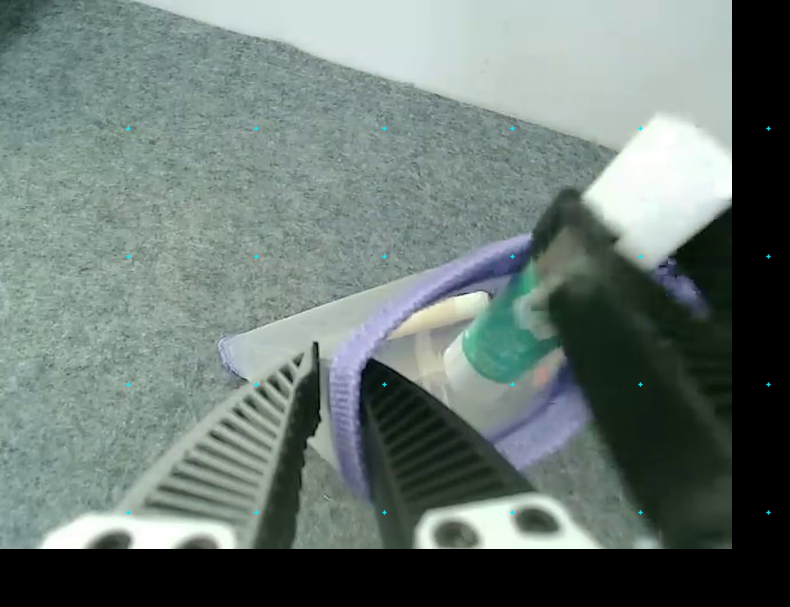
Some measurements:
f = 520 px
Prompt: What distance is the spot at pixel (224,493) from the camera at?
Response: 3.4 inches

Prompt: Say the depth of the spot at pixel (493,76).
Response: 16.3 inches

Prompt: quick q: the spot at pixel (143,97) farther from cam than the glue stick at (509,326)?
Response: yes

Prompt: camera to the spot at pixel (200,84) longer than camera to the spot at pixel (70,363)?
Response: yes

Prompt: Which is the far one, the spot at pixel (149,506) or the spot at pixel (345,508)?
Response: the spot at pixel (345,508)

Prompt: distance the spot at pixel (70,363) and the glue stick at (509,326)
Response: 9.7 inches

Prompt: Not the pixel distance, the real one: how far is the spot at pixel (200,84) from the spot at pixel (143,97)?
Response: 1.7 inches

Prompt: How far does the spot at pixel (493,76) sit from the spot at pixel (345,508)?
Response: 13.2 inches

